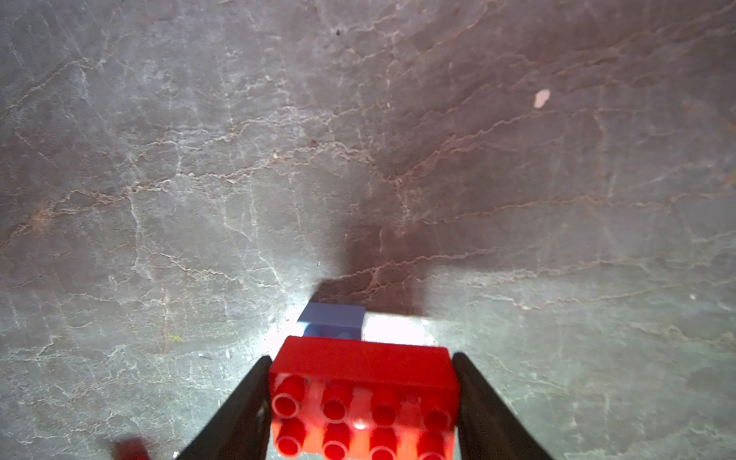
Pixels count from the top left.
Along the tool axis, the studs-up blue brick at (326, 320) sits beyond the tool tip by 3cm.
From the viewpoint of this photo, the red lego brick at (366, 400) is 8cm away.
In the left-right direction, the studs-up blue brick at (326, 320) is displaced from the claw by 2cm to the left.
